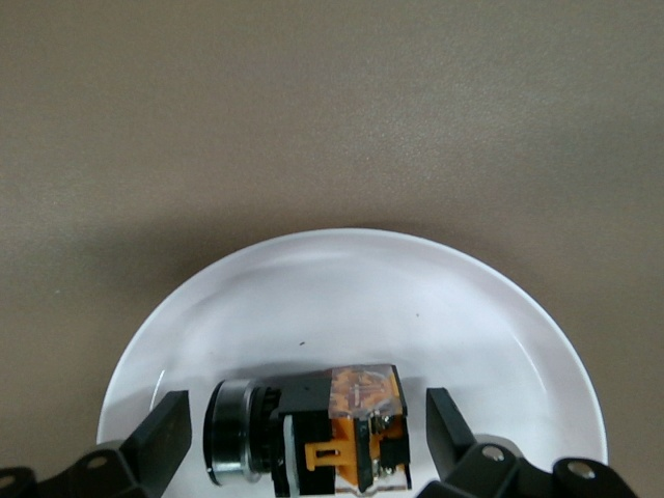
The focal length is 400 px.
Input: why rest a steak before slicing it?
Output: Resting lets the juices settle so less runs out when you cut it.
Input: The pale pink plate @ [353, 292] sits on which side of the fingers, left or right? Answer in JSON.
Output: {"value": "right"}
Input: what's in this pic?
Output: A black and orange switch-like part with a metal collar sits on a white plate between two black gripper fingers, on a brownish surface.
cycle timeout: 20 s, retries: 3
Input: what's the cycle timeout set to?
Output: 20 s
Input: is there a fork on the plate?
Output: No, there's no fork on it.
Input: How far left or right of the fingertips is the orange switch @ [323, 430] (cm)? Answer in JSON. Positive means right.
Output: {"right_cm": 0.7}
